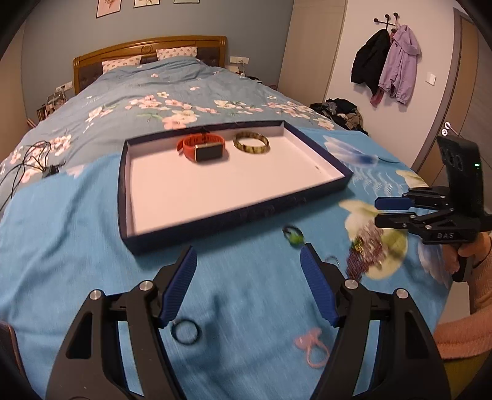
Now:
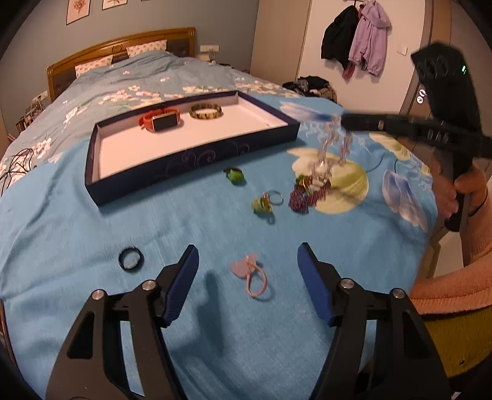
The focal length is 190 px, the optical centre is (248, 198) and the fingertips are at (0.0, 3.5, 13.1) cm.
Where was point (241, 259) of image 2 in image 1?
[304, 333]
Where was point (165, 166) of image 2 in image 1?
[220, 222]
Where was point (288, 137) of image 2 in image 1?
[339, 186]
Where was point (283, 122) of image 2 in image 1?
[339, 172]
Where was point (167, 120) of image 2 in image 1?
[212, 151]
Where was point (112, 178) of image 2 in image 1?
[153, 233]
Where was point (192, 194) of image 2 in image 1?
[250, 257]
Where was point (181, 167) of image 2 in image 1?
[237, 222]
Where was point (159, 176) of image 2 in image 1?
[210, 231]
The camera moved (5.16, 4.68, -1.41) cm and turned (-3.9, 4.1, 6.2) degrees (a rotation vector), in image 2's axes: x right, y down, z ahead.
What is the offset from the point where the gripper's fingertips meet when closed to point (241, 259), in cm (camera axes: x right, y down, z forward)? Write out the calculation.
Match in image 1: (304, 333)
Lens distortion: too large to triangulate
Depth by eye: about 14.5 cm
Right of the camera = (x - centre x) * depth / focal length = (241 - 248) * 14.5 / 190 = -0.5 cm
Down from the camera = (y - centre y) * depth / focal length = (259 - 198) * 14.5 / 190 = 4.7 cm
From the fingertips = (right, down, depth) - fingertips = (-0.5, 4.7, 14.5) - (0.0, 3.5, 13.1) = (-0.5, 1.2, 1.4) cm
Is that point where the fingertips would close? maybe
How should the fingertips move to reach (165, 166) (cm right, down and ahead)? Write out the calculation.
Match in image 1: (220, 222)
Lens distortion: small
With the camera's turn undone = (220, 222) rotated by (3.9, -4.1, -6.2) degrees = (208, 213)
Disparity in y = 213 - 166 = 47 px
Pixels from centre = 213 - 198 = 15 px
Depth = (focal length * move down - pixels from centre * move ahead) / disparity = (190 * 4.68 - 15 * (-1.41)) / 47 = (889.2 - (-21.15)) / 47 = 910.35 / 47 = 19.4 cm
Right of the camera: about -9.1 cm
Down from the camera: about -3.5 cm
From the fingertips = (right, down, depth) - fingertips = (-9.1, -3.5, 19.4) - (0.0, 3.5, 13.1) = (-9.1, -7.0, 6.3) cm
Is that point where the fingertips would close? no
